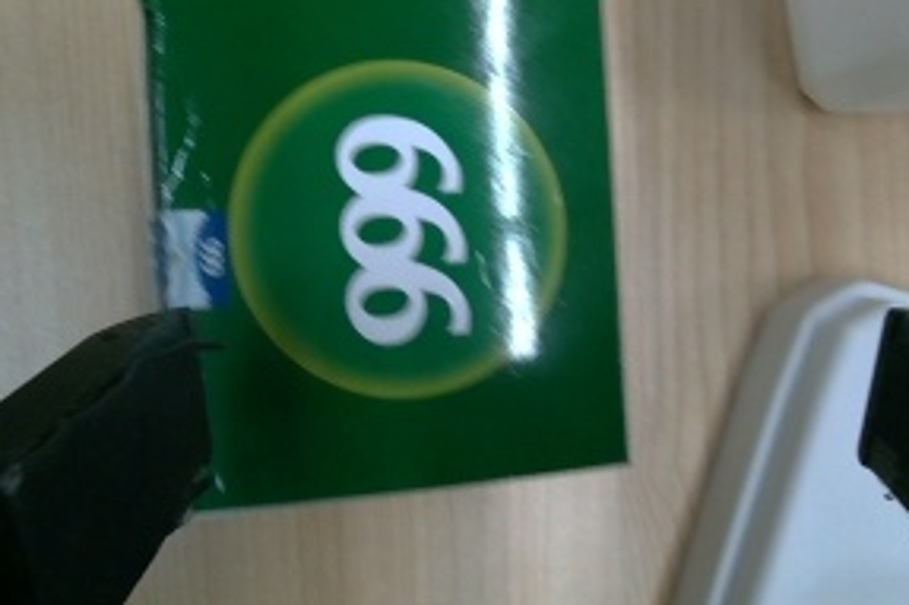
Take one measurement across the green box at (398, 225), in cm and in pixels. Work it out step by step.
Real span ≈ 7.2 cm
Endpoints: (161, 242), (609, 211)
Span in the image = √((609 - 161)² + (242 - 211)²) = 449 px
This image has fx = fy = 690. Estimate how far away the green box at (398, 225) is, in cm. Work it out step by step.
Distance = focal length · real span / span in the image = 690 · 7.2 / 449 = 11.1 cm
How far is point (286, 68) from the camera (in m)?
0.107
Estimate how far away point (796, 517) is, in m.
0.177
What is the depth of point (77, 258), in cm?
17.0
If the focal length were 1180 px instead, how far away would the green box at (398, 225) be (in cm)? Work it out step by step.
Distance = focal length · real span / span in the image = 1180 · 7.2 / 449 = 18.9 cm
